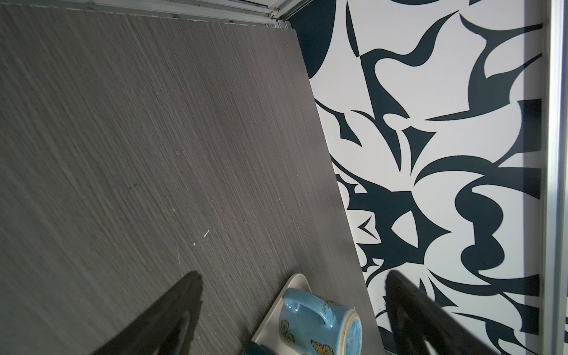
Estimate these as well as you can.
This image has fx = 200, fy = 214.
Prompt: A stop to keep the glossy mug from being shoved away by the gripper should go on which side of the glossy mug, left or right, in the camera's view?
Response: right

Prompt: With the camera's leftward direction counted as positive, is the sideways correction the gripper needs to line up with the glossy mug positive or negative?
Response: negative

